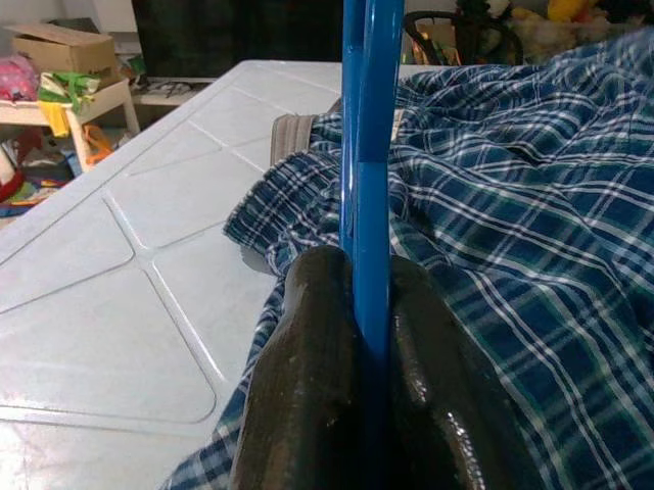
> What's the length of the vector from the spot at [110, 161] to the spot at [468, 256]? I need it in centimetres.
32.2 centimetres
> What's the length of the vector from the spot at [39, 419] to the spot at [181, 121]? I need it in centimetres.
35.8 centimetres
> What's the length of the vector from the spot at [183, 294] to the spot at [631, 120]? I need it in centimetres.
23.1 centimetres
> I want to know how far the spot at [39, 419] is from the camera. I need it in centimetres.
15.4 centimetres
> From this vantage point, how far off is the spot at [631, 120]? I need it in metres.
0.190 metres
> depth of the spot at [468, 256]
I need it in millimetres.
152 millimetres
